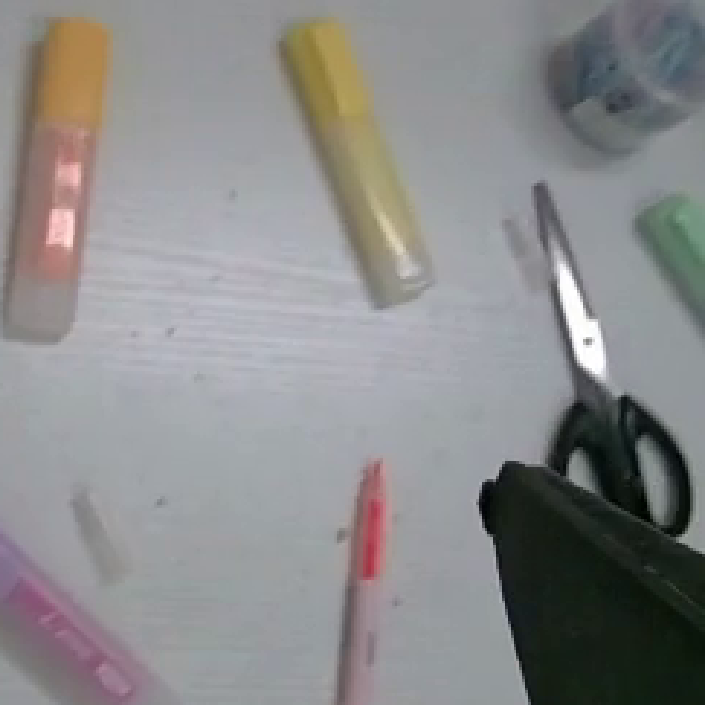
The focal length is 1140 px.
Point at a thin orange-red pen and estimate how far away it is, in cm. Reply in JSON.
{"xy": [372, 506], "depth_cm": 42.9}
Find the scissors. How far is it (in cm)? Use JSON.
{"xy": [604, 427], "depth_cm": 46.3}
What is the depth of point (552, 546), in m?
0.13
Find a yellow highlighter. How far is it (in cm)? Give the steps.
Position in the image: (326, 73)
Edges: (308, 24), (409, 296)
Size in the image = √((409 − 308)² + (296 − 24)²) = 290 px
True size ≈ 11.5 cm
Depth = focal length × true size / size in the image = 1140 × 11.5 / 290 = 45.2 cm
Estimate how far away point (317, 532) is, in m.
0.42
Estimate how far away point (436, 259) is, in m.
0.46
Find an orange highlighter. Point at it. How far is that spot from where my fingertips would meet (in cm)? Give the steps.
Where the fingertips would meet: pixel (152, 488), depth ≈ 14.9 cm
Orange highlighter: pixel (76, 56), depth ≈ 41.3 cm
Ahead = object depth − fingertip depth = 41.3 − 14.9 = 26.4 cm
Right of the fingertips ≈ -3.8 cm
Down from the fingertips ≈ -12.8 cm
Distance = √(ahead² + right² + down²) = √(26.4² + (-3.8)² + (-12.8)²) = 29.6 cm
